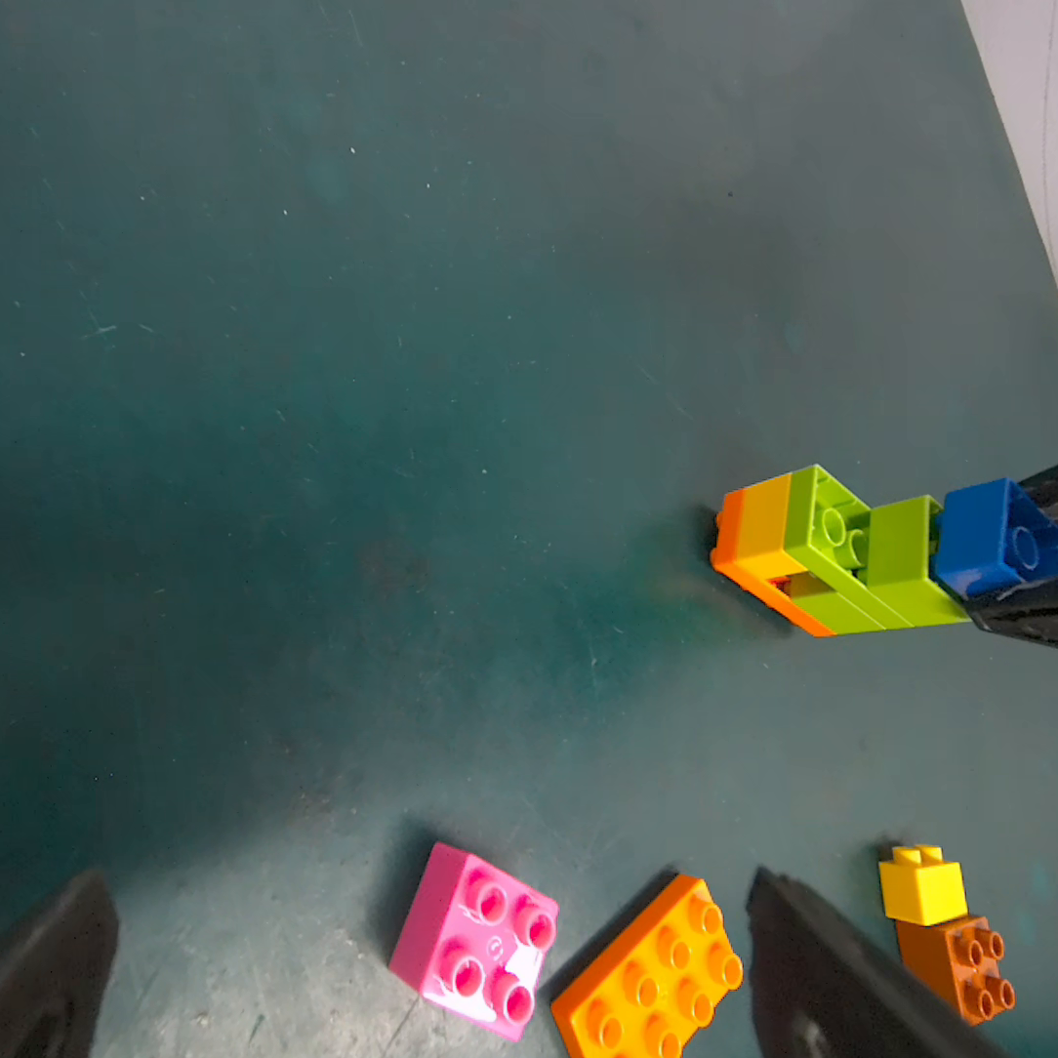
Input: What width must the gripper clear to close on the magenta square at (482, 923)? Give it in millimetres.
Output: 36 millimeters
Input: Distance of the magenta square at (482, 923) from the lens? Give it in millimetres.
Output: 158 millimeters
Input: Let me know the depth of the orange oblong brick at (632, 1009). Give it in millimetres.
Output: 185 millimeters
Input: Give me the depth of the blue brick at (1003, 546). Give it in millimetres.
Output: 194 millimeters
